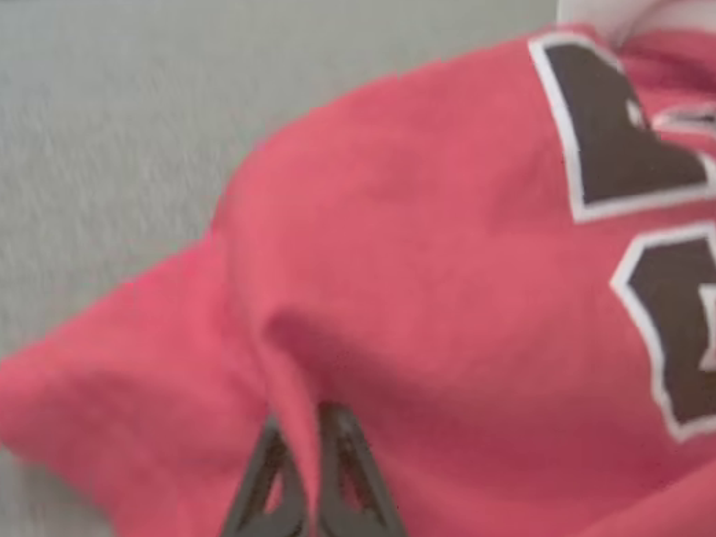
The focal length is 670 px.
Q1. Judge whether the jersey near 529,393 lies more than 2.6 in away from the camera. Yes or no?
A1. Yes.

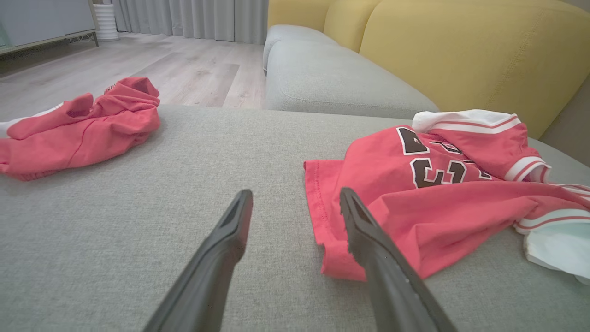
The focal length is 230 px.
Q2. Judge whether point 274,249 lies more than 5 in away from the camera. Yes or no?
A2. Yes.

